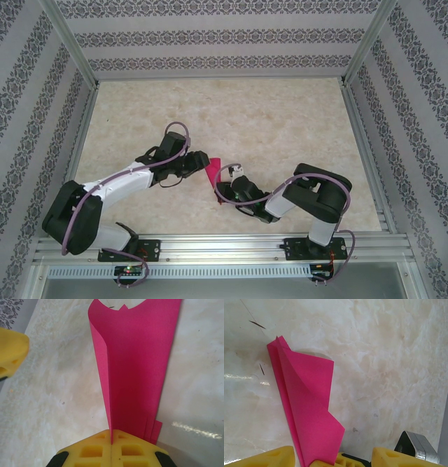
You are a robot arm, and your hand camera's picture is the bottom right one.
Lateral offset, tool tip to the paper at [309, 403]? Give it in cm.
I'd say 2.2 centimetres to the left.

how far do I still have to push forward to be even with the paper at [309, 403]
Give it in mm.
60 millimetres or so.

